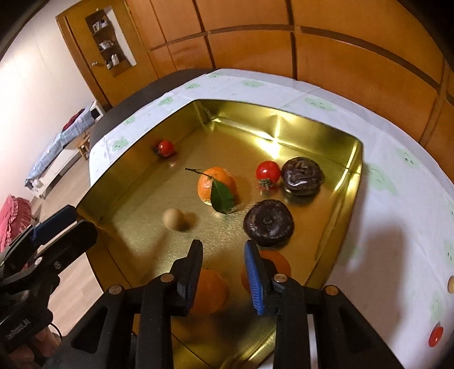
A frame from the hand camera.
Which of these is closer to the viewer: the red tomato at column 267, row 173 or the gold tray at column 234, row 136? red tomato
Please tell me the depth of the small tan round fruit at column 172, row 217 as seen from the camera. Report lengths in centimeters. 19.0
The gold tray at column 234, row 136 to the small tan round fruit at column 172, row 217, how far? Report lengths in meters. 0.155
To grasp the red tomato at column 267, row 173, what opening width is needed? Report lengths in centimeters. 2.6
